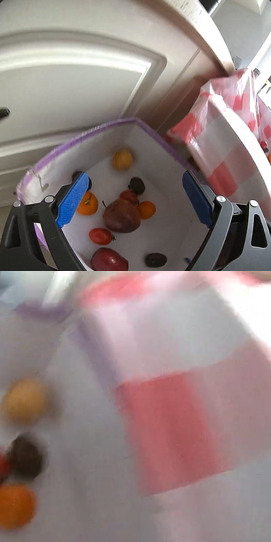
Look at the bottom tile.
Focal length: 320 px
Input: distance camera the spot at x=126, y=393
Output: about 17.2 centimetres
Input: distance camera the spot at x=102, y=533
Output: about 27.9 centimetres
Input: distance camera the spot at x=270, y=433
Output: about 13.8 centimetres
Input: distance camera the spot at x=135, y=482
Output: about 26.4 centimetres
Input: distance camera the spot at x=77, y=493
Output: about 29.3 centimetres
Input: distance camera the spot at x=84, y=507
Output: about 28.6 centimetres
